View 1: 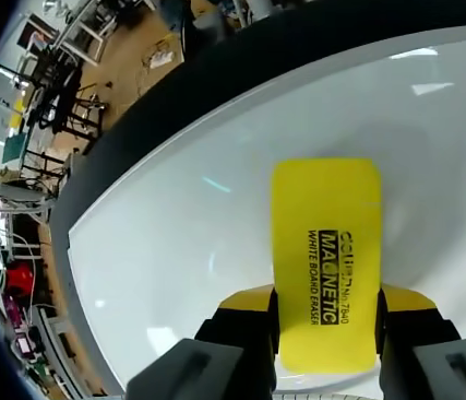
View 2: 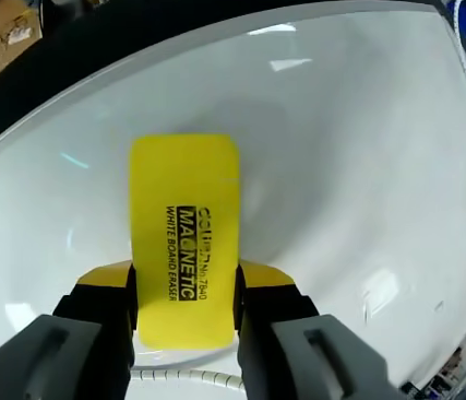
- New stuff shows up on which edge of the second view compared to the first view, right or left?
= right
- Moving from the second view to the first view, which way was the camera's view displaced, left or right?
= left
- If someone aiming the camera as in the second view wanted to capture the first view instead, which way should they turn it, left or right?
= left
